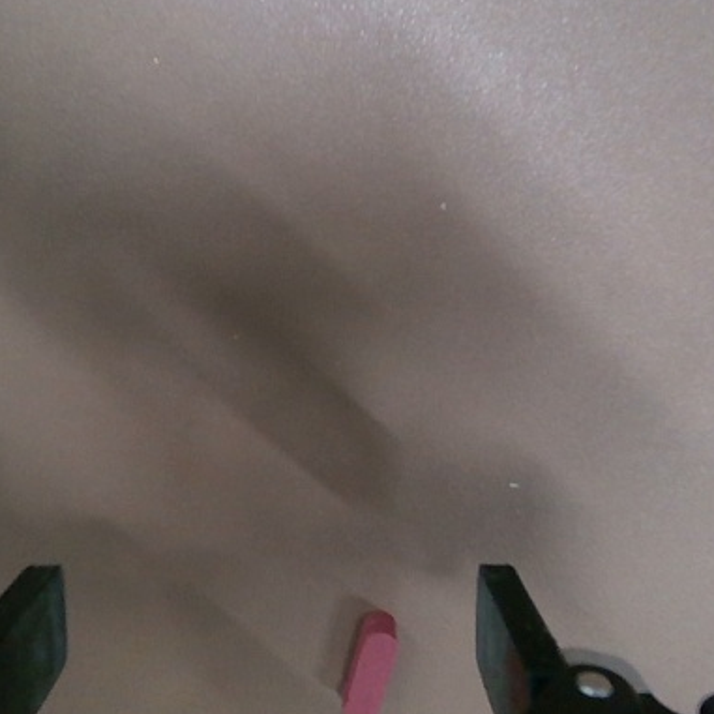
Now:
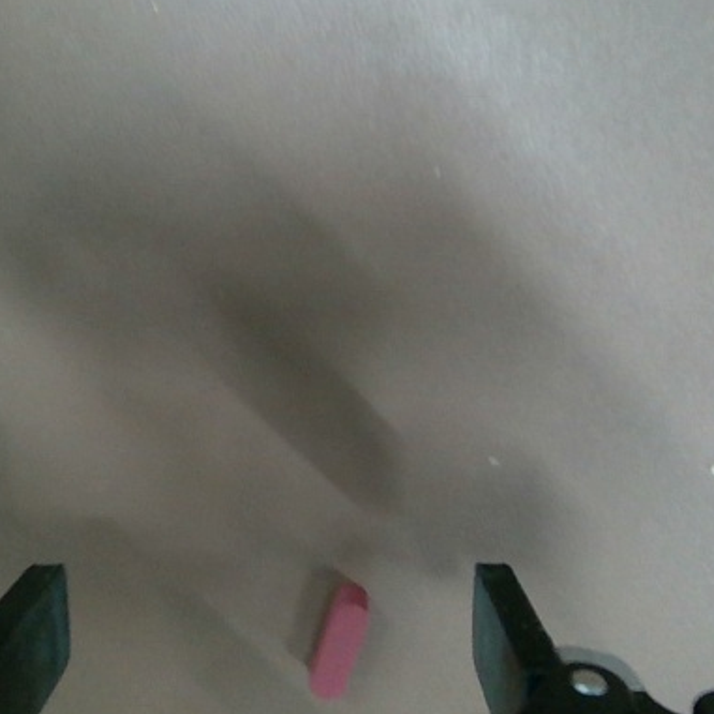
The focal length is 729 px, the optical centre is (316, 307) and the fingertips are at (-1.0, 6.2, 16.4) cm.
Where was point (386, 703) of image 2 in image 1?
out of view
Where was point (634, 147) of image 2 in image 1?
[637, 170]
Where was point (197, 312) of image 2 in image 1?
[194, 326]
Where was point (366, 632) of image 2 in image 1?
[396, 658]
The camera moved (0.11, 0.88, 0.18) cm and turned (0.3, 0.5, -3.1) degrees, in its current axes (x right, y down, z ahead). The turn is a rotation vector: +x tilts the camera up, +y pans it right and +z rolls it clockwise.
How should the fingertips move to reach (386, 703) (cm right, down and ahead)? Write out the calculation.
In image 1: out of view, so can't triangulate
Estimated depth ≈ 18.5 cm
Right of the camera = (x − centre x) × depth ÷ focal length = (386 − 316) × 18.5 ÷ 729 = 1.8 cm
Down from the camera = (y − centre y) × depth ÷ focal length = (703 − 307) × 18.5 ÷ 729 = 10.0 cm
From the fingertips = (right, down, depth) − fingertips = (1.8, 10.0, 18.5) − (-1.0, 6.2, 16.4) = (2.8, 3.8, 2.1) cm
Between the fingers? no
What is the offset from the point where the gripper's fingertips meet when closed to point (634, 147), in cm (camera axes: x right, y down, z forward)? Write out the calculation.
In image 1: (637, 170)
Lens distortion: small
Corrected for the turn = (637, 170) rotated by (-0.3, -0.5, 3.1) degrees = (636, 192)
Parallax in y = 192 − 147 = 45 px
Pixels from centre = 192 − 307 = -115 px
Depth = (focal length × move down − pixels from centre × move ahead) ÷ parallax = (729 × 0.88 − (-115) × 0.18) ÷ 45 = (641.52 − (-20.7)) ÷ 45 = 662.22 ÷ 45 = 14.7 cm
Right of the camera = (x − centre x) × depth ÷ focal length = (634 − 316) × 14.7 ÷ 729 = 6.4 cm
Down from the camera = (y − centre y) × depth ÷ focal length = (147 − 307) × 14.7 ÷ 729 = -3.2 cm
From the fingertips = (right, down, depth) − fingertips = (6.4, -3.2, 14.7) − (-1.0, 6.2, 16.4) = (7.4, -9.4, -1.7) cm
Between the fingers? no
